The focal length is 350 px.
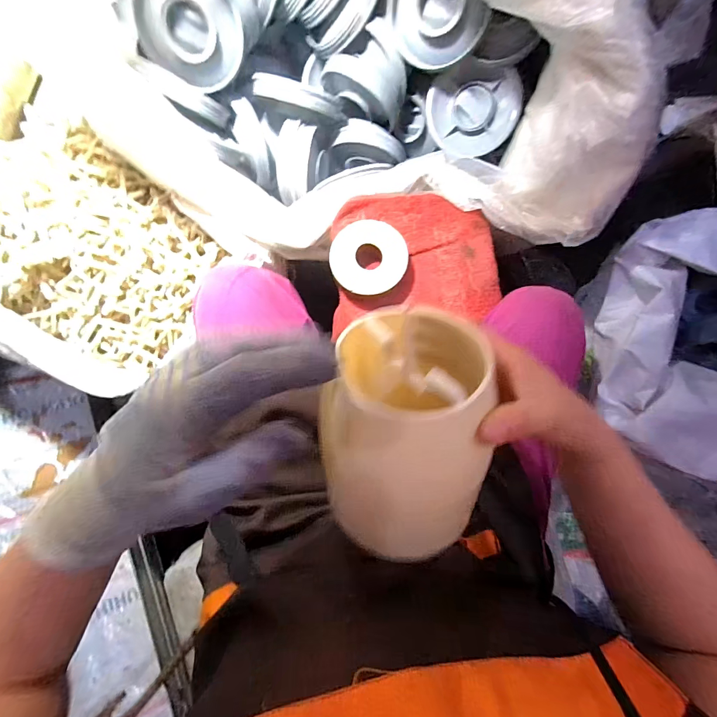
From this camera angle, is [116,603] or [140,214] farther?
[116,603]

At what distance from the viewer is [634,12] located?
0.999 feet

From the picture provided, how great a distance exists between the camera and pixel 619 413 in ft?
1.64

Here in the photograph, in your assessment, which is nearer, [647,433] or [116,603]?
[647,433]

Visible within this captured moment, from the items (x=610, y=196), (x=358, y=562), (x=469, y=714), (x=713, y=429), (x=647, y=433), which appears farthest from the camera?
(x=647, y=433)

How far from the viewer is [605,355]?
1.696ft

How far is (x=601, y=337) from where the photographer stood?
529mm

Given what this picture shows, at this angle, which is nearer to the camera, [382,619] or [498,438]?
[498,438]

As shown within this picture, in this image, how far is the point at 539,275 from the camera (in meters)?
0.80

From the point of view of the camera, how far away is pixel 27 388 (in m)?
0.67

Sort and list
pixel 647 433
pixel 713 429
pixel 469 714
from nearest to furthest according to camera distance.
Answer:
pixel 469 714, pixel 713 429, pixel 647 433

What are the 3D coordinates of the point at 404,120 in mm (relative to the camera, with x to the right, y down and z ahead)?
(82, -427, 626)

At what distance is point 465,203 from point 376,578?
0.47 meters

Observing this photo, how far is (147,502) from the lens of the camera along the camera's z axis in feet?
0.53

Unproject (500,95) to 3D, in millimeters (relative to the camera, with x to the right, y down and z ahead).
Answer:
(216, -400, 530)

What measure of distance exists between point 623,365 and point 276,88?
638 mm

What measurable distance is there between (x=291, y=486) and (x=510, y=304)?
33.8cm

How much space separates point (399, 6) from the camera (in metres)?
0.49

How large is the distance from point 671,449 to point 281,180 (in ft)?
2.25

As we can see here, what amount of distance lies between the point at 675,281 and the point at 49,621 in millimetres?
707

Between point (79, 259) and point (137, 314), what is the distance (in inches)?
3.67

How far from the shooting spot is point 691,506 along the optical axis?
1.525 ft

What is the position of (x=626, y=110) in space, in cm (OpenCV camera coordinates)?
(25.9, -24.0, 33.8)
